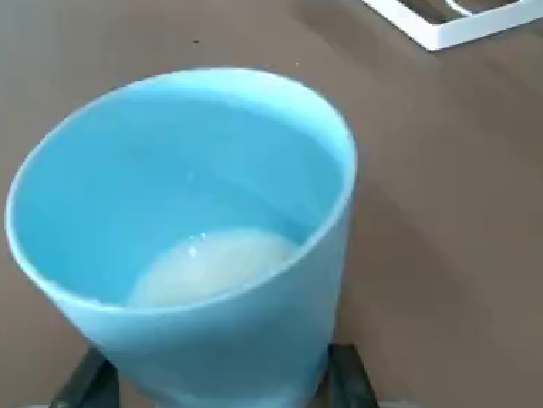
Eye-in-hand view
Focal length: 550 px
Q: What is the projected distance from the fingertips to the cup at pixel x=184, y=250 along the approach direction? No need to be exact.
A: About 2 centimetres.
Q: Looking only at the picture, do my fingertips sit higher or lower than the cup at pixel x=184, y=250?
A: Lower.
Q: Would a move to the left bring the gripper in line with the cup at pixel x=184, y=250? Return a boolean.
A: True
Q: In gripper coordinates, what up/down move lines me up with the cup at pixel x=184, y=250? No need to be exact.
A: 3 centimetres up.
